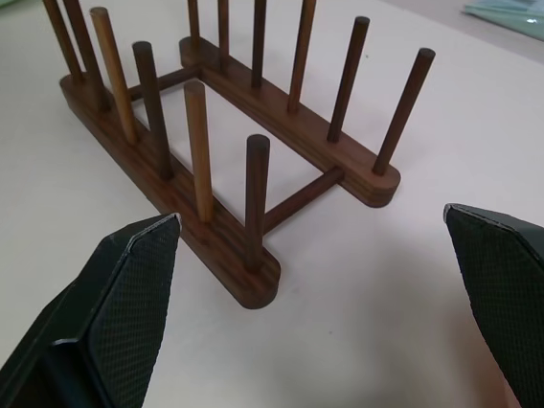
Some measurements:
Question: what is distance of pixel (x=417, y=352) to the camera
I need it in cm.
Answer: 17.2 cm.

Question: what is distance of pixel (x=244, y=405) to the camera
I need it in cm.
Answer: 15.5 cm.

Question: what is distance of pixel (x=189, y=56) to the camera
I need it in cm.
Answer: 30.4 cm.

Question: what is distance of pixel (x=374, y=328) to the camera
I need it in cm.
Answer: 17.9 cm.

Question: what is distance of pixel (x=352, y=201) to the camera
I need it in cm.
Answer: 23.2 cm.

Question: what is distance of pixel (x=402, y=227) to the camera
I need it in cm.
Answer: 22.1 cm.

